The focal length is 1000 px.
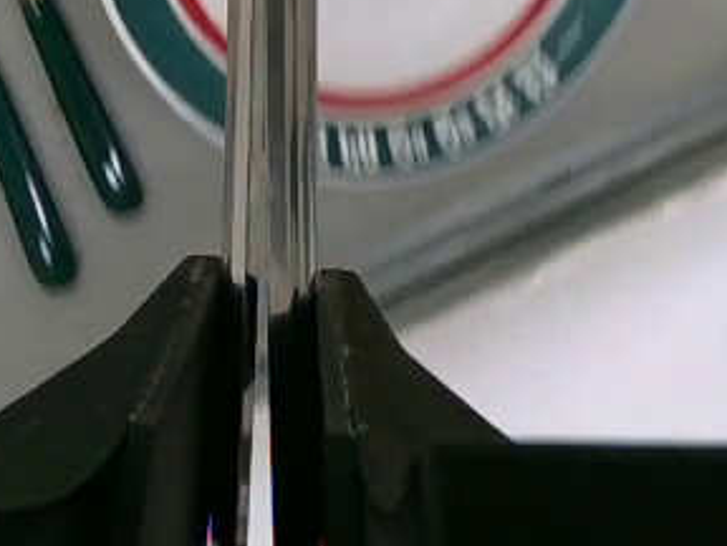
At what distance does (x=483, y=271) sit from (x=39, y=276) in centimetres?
17.5

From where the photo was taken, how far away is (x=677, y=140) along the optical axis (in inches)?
16.30

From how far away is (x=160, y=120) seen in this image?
321mm

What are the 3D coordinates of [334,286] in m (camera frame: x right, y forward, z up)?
(-0.004, 0.131, -0.002)

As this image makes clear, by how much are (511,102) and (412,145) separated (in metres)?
0.040

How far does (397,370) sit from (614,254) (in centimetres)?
34.0

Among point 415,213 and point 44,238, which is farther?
point 415,213

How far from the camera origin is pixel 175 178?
0.331 m

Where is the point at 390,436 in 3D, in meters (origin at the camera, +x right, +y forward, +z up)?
(0.002, 0.084, -0.013)

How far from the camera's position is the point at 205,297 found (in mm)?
125

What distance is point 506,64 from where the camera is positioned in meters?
0.352

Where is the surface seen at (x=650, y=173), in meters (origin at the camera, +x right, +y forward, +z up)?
(0.119, 0.416, 0.042)

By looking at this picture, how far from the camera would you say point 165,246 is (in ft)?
1.117

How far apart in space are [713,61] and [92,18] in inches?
9.70

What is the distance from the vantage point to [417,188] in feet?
1.214

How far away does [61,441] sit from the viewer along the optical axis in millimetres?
81

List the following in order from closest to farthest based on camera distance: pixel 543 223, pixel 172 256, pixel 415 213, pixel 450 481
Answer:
pixel 450 481, pixel 172 256, pixel 415 213, pixel 543 223

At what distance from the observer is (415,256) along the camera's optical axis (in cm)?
38.8

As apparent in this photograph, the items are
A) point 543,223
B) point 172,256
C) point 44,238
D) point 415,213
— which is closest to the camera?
point 44,238

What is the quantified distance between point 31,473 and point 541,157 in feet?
1.100

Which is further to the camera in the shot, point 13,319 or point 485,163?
point 485,163

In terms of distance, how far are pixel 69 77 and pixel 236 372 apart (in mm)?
207

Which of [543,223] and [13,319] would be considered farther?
[543,223]
